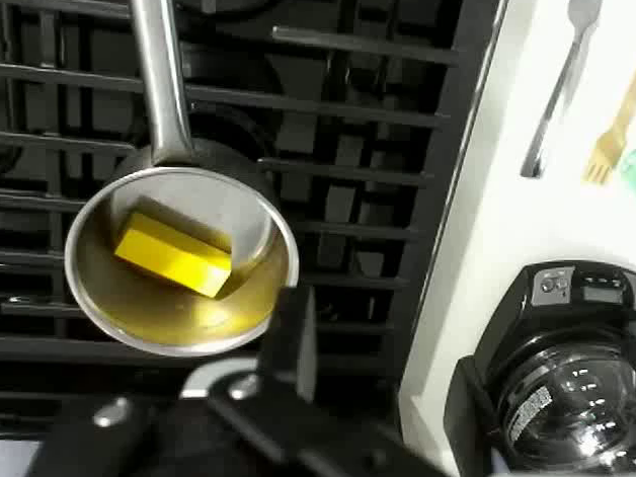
<question>From this vantage point, how far off is the spot at (147, 101) in cm? Roughly is fine.</question>
<answer>Roughly 45 centimetres from the viewpoint.</answer>
<question>is the spot at (199, 302) closer than 110 centimetres to the camera</question>
<answer>yes</answer>
<question>Determine whether the spot at (398, 285) is located at a distance greater than 90 centimetres from the camera.</question>
<answer>no</answer>
